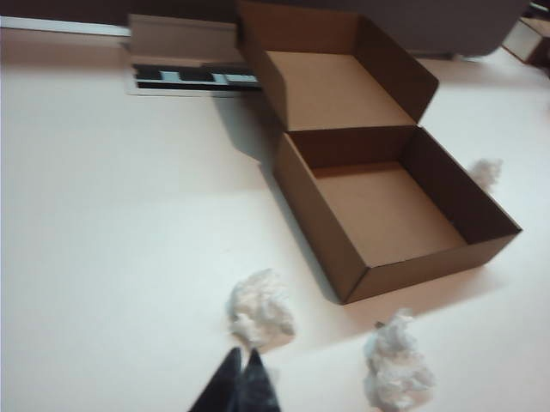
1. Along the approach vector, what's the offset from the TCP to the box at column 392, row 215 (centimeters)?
34.2
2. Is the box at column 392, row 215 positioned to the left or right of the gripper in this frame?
right
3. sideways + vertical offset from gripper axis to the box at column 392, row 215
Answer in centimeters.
13.8 to the right, then 15.6 down
